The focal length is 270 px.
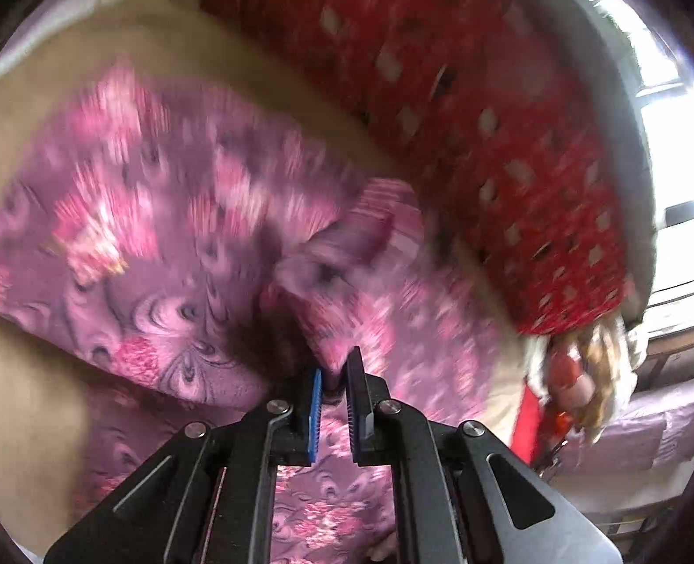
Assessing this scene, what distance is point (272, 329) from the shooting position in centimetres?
13.4

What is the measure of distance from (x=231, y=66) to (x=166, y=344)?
0.726 feet

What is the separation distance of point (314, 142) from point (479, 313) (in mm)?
272

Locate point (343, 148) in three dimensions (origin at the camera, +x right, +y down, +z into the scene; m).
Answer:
(-0.002, -0.121, 0.225)

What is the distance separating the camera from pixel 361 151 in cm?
24.1

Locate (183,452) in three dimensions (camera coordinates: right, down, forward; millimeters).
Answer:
(-45, 47, 53)

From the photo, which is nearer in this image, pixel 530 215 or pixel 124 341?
pixel 124 341

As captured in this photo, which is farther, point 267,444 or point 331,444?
point 331,444

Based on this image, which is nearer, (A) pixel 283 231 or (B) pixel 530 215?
(A) pixel 283 231

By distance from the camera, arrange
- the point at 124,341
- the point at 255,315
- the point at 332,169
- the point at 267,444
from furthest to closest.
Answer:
the point at 332,169
the point at 255,315
the point at 124,341
the point at 267,444

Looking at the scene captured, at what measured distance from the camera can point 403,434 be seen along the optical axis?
0.066m

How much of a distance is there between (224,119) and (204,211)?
76mm

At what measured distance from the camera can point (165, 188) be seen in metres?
0.120

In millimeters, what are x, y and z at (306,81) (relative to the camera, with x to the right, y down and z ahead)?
(-39, -205, 218)

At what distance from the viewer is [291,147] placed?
7.16 inches

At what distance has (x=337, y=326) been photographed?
11.4 cm

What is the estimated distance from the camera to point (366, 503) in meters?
0.157

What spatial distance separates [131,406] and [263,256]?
0.366 ft

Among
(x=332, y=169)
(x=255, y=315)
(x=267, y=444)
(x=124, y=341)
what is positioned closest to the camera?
(x=267, y=444)

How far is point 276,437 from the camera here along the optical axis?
2.66 inches

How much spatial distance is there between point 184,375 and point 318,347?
0.224 ft

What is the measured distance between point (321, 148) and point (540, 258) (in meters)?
0.305

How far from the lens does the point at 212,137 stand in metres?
0.142
